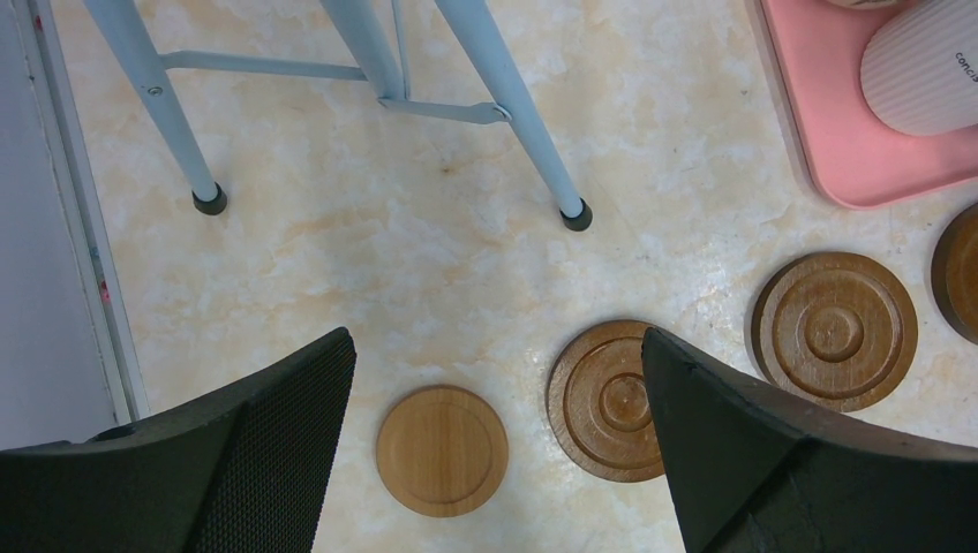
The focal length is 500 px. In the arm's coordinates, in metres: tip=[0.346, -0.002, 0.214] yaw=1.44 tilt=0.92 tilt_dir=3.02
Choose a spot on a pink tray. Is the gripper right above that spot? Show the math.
Pink tray: pixel (874, 166)
Where the gripper would land: (501, 320)
Offset right in the image ≈ 0.260 m
Offset up in the image ≈ 0.108 m
Image right, in the arm's axes = (cos(yaw), sin(yaw)) = (cos(1.44), sin(1.44)) = (0.130, 0.991)
Image up, in the arm's axes = (-sin(yaw), cos(yaw)) = (-0.991, 0.130)
Move = offset right * image right + offset up * image up = 0.260 * (0.130, 0.991) + 0.108 * (-0.991, 0.130) = (-0.073, 0.272) m
New position = tip + move = (0.346, -0.002) + (-0.073, 0.272) = (0.273, 0.270) m
Distance to move = sqrt((-0.073)^2 + 0.272^2) = 0.282 m
Lined up (within 0.02 m)? 0.282 >= 0.02, so no
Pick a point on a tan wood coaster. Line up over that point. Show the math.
Tan wood coaster: pixel (833, 325)
Where the gripper would land: (501, 320)
Offset right in the image ≈ 0.228 m
Offset up in the image ≈ -0.002 m
Image right, in the arm's axes = (cos(yaw), sin(yaw)) = (cos(1.44), sin(1.44)) = (0.130, 0.991)
Image up, in the arm's axes = (-sin(yaw), cos(yaw)) = (-0.991, 0.130)
Move = offset right * image right + offset up * image up = 0.228 * (0.130, 0.991) + (-0.002) * (-0.991, 0.130) = (0.032, 0.226) m
New position = tip + move = (0.346, -0.002) + (0.032, 0.226) = (0.378, 0.224) m
Distance to move = sqrt(0.032^2 + 0.226^2) = 0.228 m
Lined up before moving (within 0.02 m)? 0.228 >= 0.02, so no
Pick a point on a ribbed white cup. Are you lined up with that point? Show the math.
Ribbed white cup: pixel (918, 72)
Where the gripper would land: (501, 320)
Offset right in the image ≈ 0.254 m
Offset up in the image ≈ 0.153 m
Image right, in the arm's axes = (cos(yaw), sin(yaw)) = (cos(1.44), sin(1.44)) = (0.130, 0.991)
Image up, in the arm's axes = (-sin(yaw), cos(yaw)) = (-0.991, 0.130)
Move = offset right * image right + offset up * image up = 0.254 * (0.130, 0.991) + 0.153 * (-0.991, 0.130) = (-0.119, 0.272) m
New position = tip + move = (0.346, -0.002) + (-0.119, 0.272) = (0.227, 0.270) m
Distance to move = sqrt((-0.119)^2 + 0.272^2) = 0.297 m
Lined up (within 0.02 m)? 0.297 >= 0.02, so no
